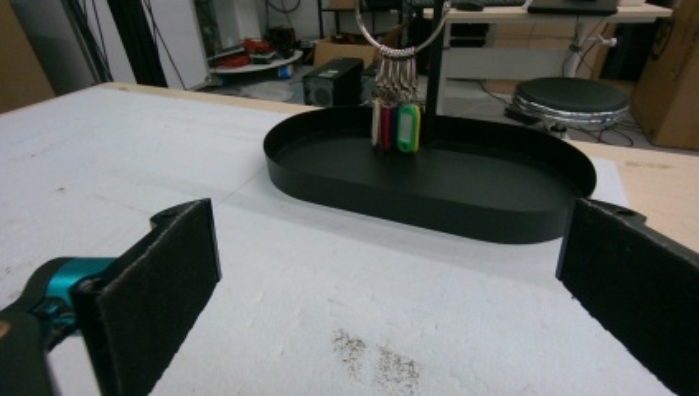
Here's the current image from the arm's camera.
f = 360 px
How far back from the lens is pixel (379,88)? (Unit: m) 0.360 m
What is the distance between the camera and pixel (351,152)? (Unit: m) 0.388 m
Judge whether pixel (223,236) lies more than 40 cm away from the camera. nope
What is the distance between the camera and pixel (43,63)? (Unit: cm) 203.4 cm
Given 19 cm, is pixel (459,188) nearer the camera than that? nope
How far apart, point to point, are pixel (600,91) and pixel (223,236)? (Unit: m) 1.199 m
